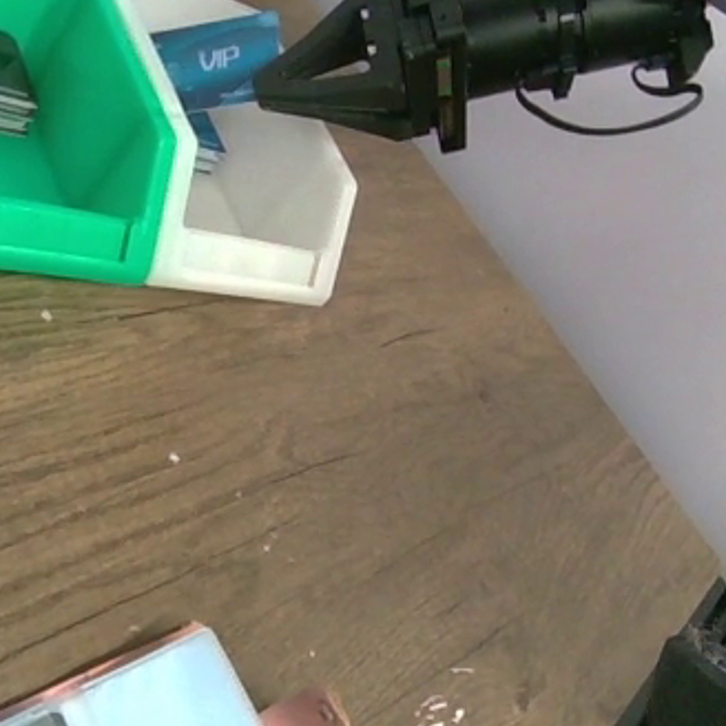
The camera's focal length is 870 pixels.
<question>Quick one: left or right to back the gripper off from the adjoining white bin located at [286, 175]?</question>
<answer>left</answer>
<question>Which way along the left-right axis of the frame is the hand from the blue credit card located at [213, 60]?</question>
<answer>right</answer>
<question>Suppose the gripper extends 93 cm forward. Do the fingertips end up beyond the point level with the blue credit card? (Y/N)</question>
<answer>Y.</answer>
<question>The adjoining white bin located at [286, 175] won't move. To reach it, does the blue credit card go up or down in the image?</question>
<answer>down</answer>
